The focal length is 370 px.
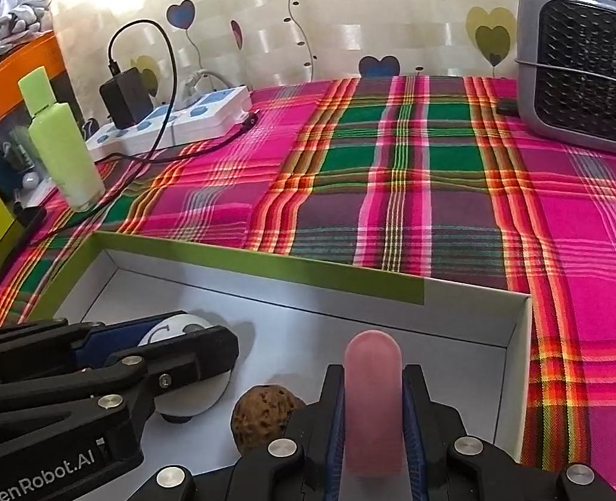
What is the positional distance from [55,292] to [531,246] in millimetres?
271

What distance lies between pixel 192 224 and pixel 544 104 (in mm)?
261

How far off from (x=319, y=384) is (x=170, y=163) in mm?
277

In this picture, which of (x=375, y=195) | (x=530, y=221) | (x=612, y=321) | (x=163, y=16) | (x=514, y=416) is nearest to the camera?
(x=514, y=416)

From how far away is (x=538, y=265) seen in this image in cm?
15.1

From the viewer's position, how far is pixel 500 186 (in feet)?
0.658

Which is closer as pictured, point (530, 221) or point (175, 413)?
point (175, 413)

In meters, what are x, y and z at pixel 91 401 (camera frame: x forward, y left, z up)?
(0.078, 0.059, -0.037)

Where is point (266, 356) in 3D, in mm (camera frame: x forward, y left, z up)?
(155, 19, -45)

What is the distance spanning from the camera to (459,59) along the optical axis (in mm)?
370

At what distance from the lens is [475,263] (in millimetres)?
163

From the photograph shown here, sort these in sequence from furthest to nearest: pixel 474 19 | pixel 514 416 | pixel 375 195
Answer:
pixel 474 19 → pixel 375 195 → pixel 514 416

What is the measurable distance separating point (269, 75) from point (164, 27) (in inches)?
7.64

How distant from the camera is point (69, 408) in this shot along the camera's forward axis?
0.074m

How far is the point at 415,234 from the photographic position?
0.605 feet

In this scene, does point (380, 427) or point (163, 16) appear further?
point (163, 16)

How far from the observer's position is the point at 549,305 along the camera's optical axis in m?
0.135

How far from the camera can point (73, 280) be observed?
0.197m

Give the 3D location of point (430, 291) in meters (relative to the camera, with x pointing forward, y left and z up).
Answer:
(0.123, -0.043, -0.014)

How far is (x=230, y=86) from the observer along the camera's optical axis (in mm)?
444

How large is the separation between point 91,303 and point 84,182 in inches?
6.51

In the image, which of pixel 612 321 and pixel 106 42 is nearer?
pixel 612 321

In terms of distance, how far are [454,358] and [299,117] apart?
0.887 ft
